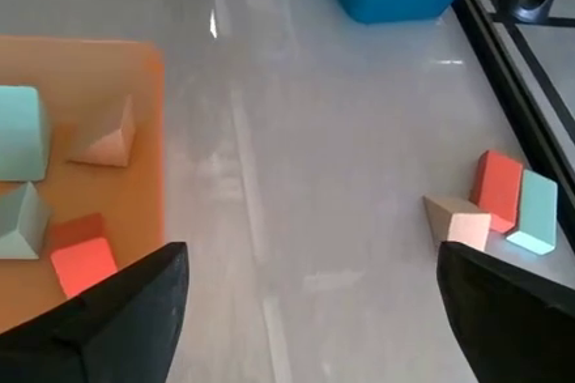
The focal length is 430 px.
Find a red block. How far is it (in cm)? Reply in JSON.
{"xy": [497, 183], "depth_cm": 32.0}
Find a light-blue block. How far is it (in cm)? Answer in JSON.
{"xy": [532, 235], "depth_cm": 30.2}
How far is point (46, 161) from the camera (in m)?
0.273
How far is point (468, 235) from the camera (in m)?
0.288
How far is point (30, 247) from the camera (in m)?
0.229
